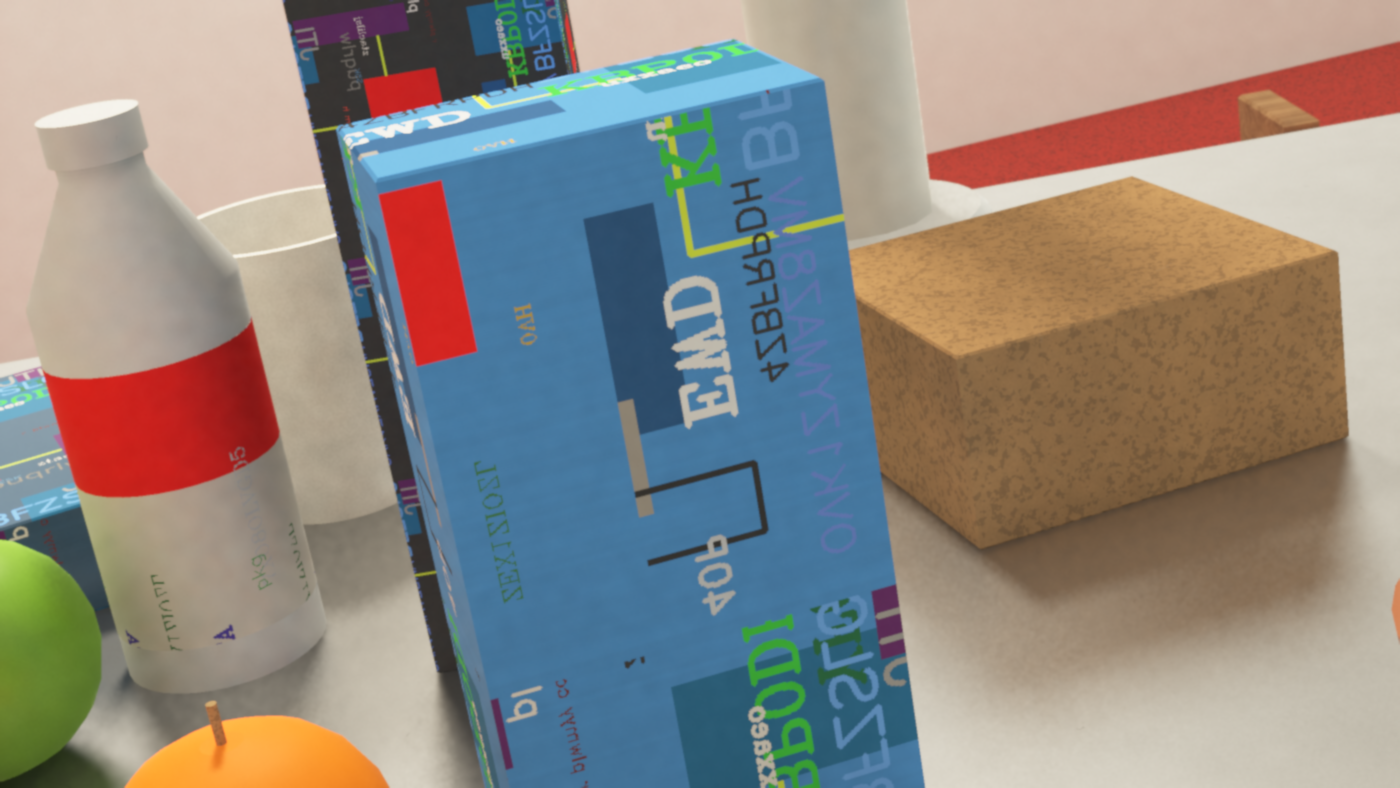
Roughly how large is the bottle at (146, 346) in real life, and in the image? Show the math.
True size ≈ 18.1 cm
Edges: (85, 105), (233, 685)
Apparent size = √((233 - 85)² + (685 - 105)²) = 599 px
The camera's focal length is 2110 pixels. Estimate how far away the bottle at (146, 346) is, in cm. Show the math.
Depth = focal length · true size / apparent size = 2110 · 18.1 / 599 = 63.8 cm
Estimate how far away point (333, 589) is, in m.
0.709
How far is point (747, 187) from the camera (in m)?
0.470
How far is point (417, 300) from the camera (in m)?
0.456
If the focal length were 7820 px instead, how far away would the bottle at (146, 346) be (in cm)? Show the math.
Depth = focal length · true size / apparent size = 7820 · 18.1 / 599 = 236.3 cm
